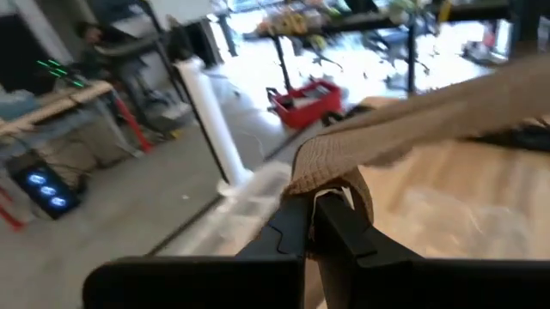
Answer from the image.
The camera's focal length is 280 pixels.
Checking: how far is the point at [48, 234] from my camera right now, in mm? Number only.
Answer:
2234
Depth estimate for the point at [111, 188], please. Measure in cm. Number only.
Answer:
263.8
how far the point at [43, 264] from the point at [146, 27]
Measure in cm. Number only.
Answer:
250.1
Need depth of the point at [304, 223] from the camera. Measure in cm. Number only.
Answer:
7.6
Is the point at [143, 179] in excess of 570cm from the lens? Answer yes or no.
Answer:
No.
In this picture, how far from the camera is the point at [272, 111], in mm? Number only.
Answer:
3203
